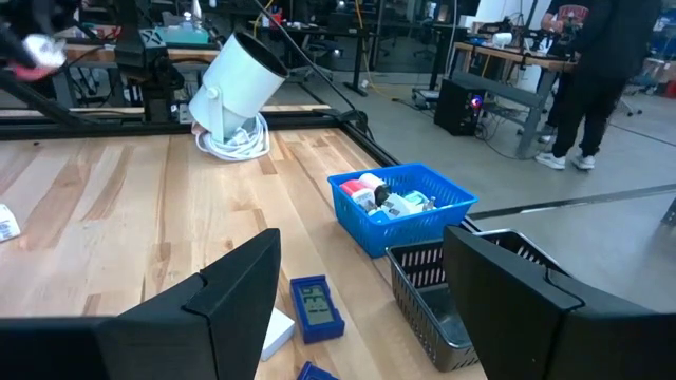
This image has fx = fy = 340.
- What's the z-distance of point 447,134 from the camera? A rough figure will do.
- Around 139 in.
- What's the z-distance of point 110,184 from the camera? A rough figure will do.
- Around 19 in.
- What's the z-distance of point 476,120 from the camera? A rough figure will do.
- Around 136 in.
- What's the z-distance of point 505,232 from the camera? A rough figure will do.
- Around 14 in.
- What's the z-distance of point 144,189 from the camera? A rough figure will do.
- Around 19 in.
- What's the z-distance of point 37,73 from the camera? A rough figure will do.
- Around 14 in.
